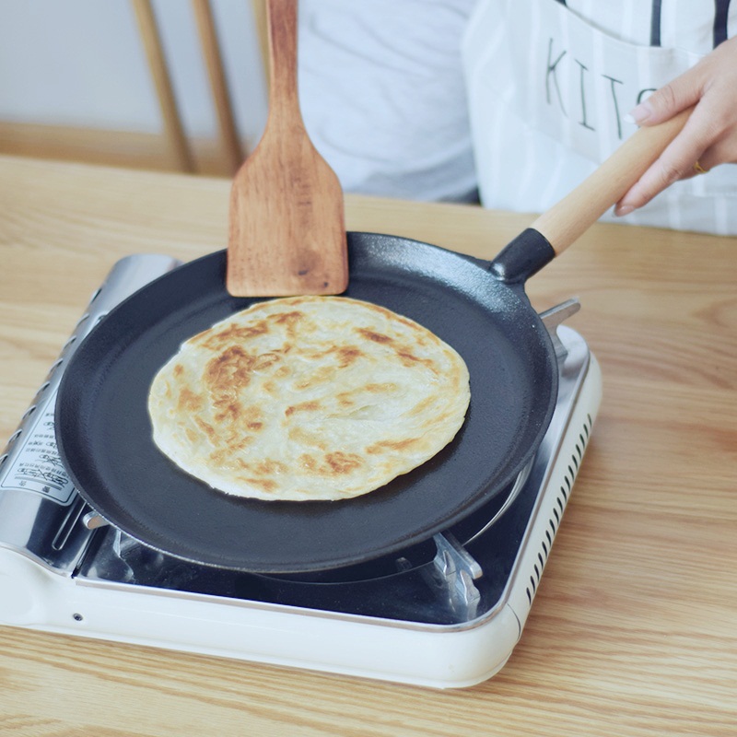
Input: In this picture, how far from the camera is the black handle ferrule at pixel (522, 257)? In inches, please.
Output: 33.2
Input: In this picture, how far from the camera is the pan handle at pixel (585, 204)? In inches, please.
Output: 33.6
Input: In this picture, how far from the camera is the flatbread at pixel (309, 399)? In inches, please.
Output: 32.9
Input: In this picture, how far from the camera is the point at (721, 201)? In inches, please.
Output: 41.3
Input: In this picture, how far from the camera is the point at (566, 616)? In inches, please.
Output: 30.3
